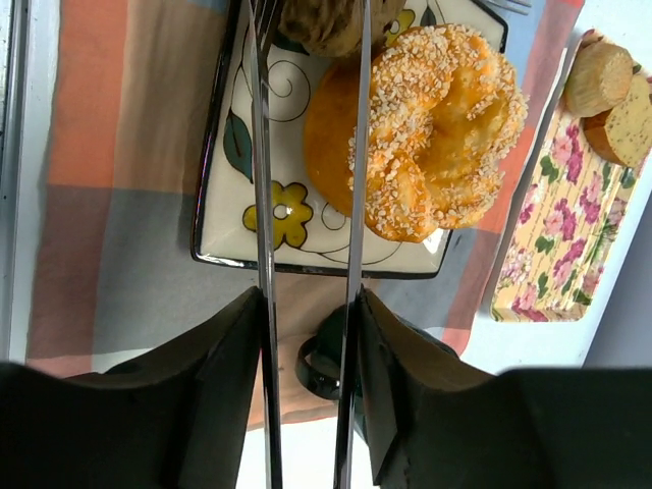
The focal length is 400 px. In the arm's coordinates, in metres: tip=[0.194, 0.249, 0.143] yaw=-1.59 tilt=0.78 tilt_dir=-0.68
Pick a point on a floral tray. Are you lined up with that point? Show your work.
Floral tray: pixel (578, 194)
Spot straight below the gripper: (218, 230)
Offset right in the image: about 0.412 m
Offset up in the image: about -0.007 m (measured parallel to the ground, though from here the point appears above the landing spot)
Image right, in the arm's axes = (cos(yaw), sin(yaw)) = (cos(-1.59), sin(-1.59)) = (-0.019, -1.000)
Image up, in the arm's axes = (-sin(yaw), cos(yaw)) = (1.000, -0.019)
Move = offset right * image right + offset up * image up = 0.412 * (-0.019, -1.000) + (-0.007) * (1.000, -0.019) = (-0.015, -0.412) m
New position = tip + move = (0.194, 0.249) + (-0.015, -0.412) = (0.179, -0.163) m
Distance to move = sqrt((-0.015)^2 + (-0.412)^2) = 0.412 m
Lined up (within 0.02 m)? 0.412 >= 0.02, so no
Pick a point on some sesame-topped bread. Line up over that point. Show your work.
Sesame-topped bread: pixel (618, 132)
Spot straight below the gripper: (218, 230)
Offset right in the image: about 0.416 m
Offset up in the image: about 0.060 m
Image right, in the arm's axes = (cos(yaw), sin(yaw)) = (cos(-1.59), sin(-1.59)) = (-0.019, -1.000)
Image up, in the arm's axes = (-sin(yaw), cos(yaw)) = (1.000, -0.019)
Move = offset right * image right + offset up * image up = 0.416 * (-0.019, -1.000) + 0.060 * (1.000, -0.019) = (0.052, -0.417) m
New position = tip + move = (0.194, 0.249) + (0.052, -0.417) = (0.246, -0.168) m
Distance to move = sqrt(0.052^2 + (-0.417)^2) = 0.420 m
Lined up to begin with (within 0.02 m)? 0.420 >= 0.02, so no
